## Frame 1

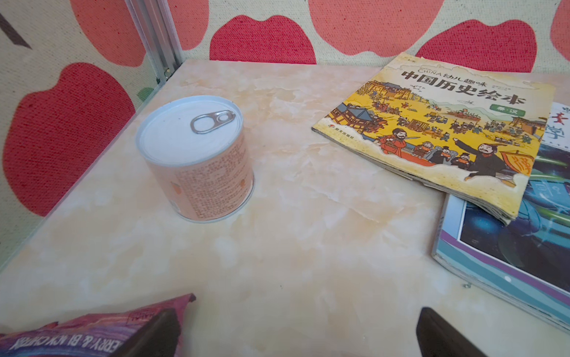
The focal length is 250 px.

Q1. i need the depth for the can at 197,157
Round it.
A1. I'd say 0.16 m.

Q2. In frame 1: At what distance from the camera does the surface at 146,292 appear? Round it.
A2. 0.17 m.

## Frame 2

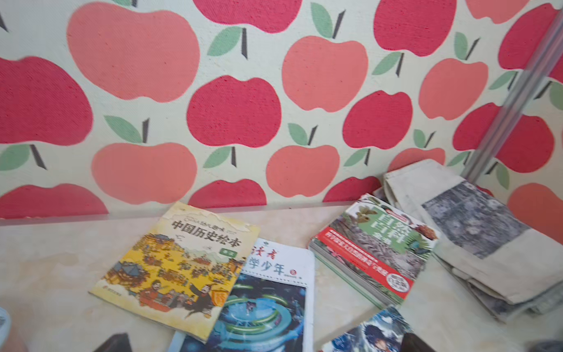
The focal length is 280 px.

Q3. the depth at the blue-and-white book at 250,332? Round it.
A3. 0.37 m from the camera.

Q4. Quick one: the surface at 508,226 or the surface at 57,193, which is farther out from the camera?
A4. It would be the surface at 508,226.

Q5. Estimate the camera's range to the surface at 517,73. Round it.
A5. About 0.72 m from the camera.

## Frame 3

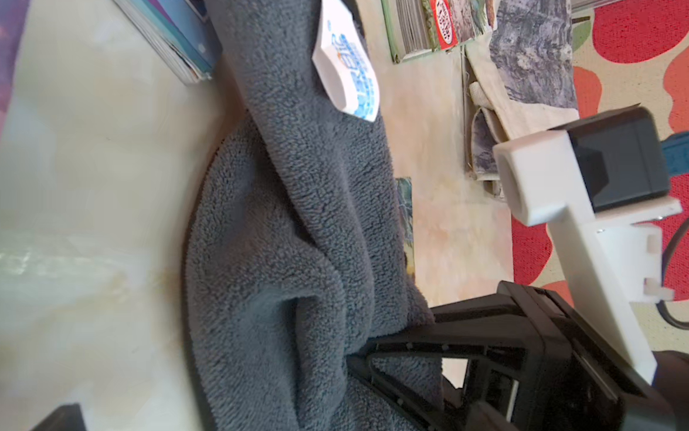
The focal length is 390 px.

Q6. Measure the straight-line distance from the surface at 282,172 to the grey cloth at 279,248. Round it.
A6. Roughly 0.03 m in a straight line.

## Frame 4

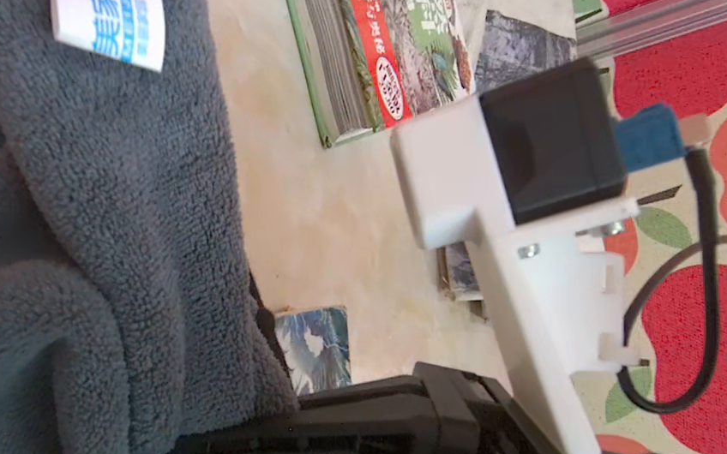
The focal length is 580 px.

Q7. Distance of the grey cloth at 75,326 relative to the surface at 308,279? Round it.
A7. They're about 0.20 m apart.

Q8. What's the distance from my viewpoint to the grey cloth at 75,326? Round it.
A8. Somewhere near 0.11 m.

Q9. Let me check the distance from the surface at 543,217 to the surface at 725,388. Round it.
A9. Best guess: 0.65 m.

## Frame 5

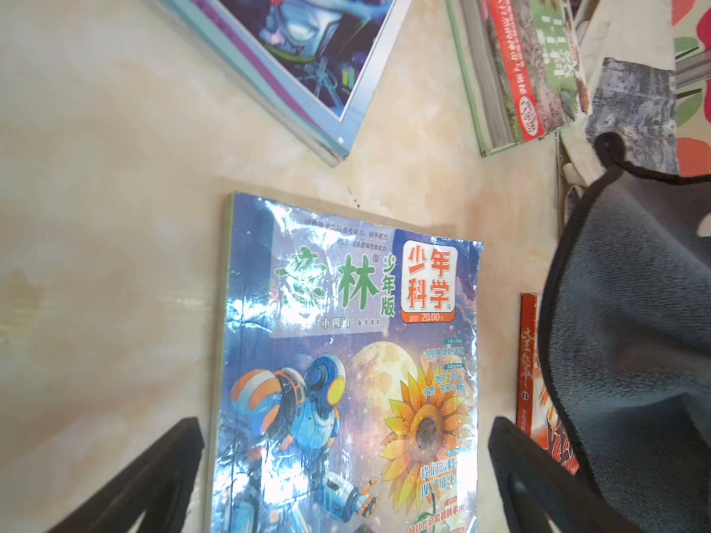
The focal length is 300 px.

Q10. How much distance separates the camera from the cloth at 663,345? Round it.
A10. 0.16 m, roughly.

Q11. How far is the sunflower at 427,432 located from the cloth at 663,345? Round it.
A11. roughly 0.14 m

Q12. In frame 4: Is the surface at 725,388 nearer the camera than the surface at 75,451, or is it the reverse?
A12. The surface at 75,451 is closer to the camera.

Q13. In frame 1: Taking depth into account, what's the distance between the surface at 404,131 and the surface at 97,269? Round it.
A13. My estimate is 0.28 m.

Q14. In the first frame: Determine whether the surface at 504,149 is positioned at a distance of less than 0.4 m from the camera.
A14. yes

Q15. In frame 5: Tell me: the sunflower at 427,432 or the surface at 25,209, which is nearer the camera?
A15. It's the surface at 25,209.

